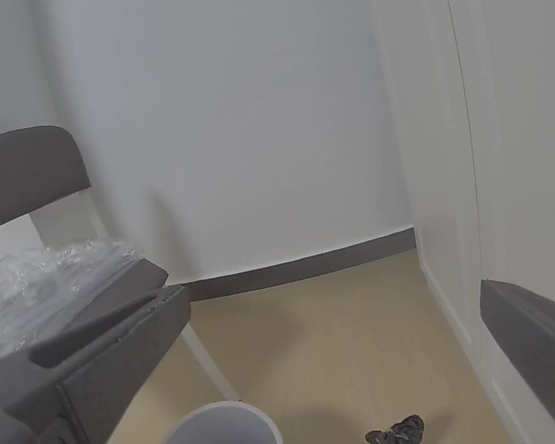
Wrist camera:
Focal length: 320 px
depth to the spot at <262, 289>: 123.8 centimetres
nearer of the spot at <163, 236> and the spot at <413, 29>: The spot at <413, 29>
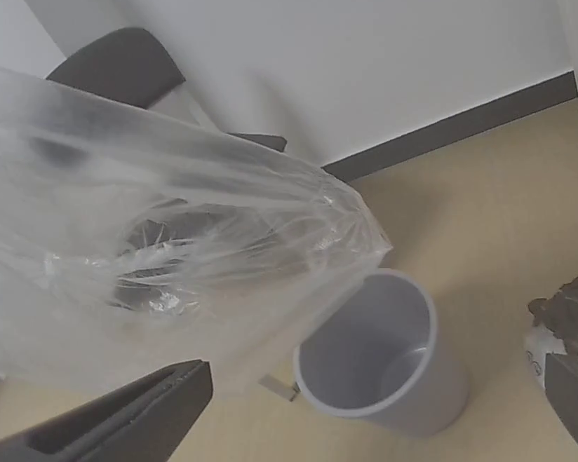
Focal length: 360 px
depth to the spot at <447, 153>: 100.4 centimetres
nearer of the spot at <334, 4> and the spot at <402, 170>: The spot at <334, 4>
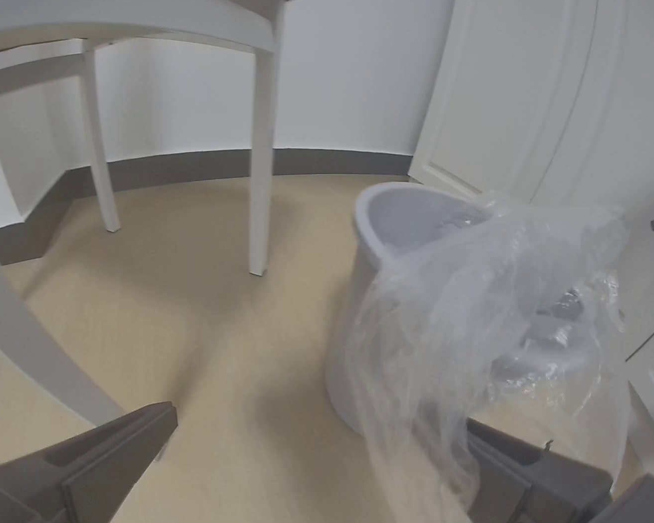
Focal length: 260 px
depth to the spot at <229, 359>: 31.9 centimetres
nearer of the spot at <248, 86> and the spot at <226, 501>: The spot at <226, 501>
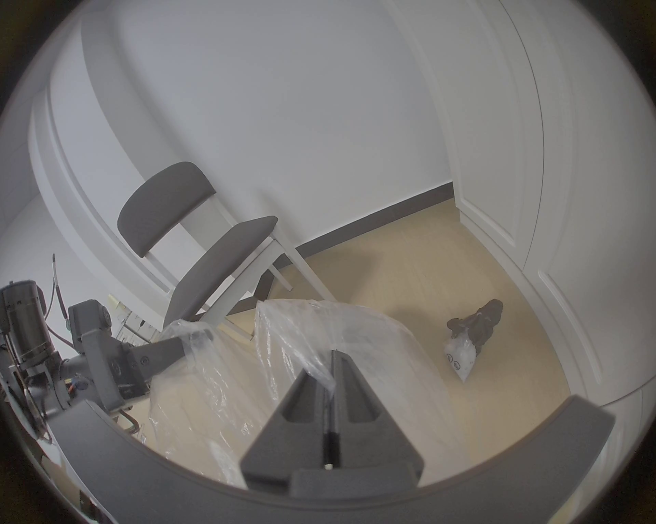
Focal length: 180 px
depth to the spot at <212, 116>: 56.3 centimetres
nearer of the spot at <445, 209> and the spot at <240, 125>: The spot at <240, 125>
